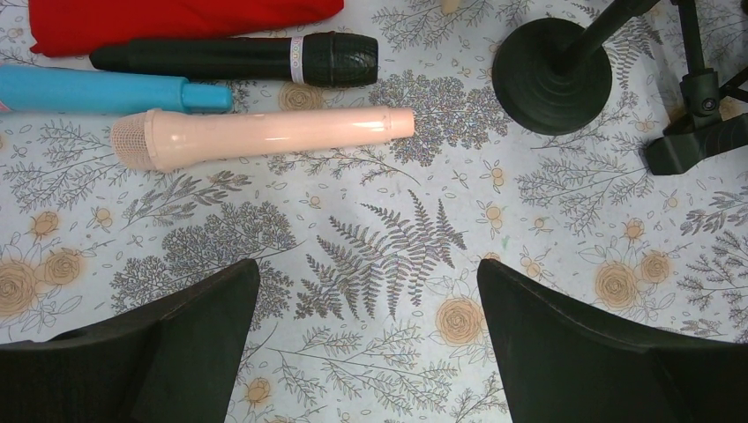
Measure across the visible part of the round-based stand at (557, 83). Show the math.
Physical size: about 10.7 cm
Endpoints: (510, 34), (592, 120)
Size in the image = sqrt((592 - 510)^2 + (120 - 34)^2) = 119 px
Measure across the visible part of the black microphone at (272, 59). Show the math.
Physical size: about 23.2 cm
Endpoints: (90, 59), (377, 59)
Size in the image = 377 - 90 = 287 px
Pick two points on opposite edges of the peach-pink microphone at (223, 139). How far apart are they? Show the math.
Physical size: about 21.8 cm
Endpoints: (111, 141), (399, 137)
Size in the image = sqrt((399 - 111)^2 + (141 - 137)^2) = 288 px
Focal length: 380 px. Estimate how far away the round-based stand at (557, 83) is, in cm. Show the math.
Distance = focal length * physical size / size in the image = 380 * 10.7 / 119 = 34.2 cm
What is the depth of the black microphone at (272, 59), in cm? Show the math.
Distance = focal length * physical size / size in the image = 380 * 23.2 / 287 = 30.7 cm
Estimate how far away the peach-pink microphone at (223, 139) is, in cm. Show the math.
Distance = focal length * physical size / size in the image = 380 * 21.8 / 288 = 28.8 cm
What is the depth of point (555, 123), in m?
0.34
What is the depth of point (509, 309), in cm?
11.7
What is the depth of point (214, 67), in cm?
30.6
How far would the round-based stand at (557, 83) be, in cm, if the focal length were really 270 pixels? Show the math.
Distance = focal length * physical size / size in the image = 270 * 10.7 / 119 = 24.3 cm
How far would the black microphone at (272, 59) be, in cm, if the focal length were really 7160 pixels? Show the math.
Distance = focal length * physical size / size in the image = 7160 * 23.2 / 287 = 578.8 cm
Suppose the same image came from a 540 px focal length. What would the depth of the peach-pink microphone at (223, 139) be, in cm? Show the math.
Distance = focal length * physical size / size in the image = 540 * 21.8 / 288 = 40.9 cm
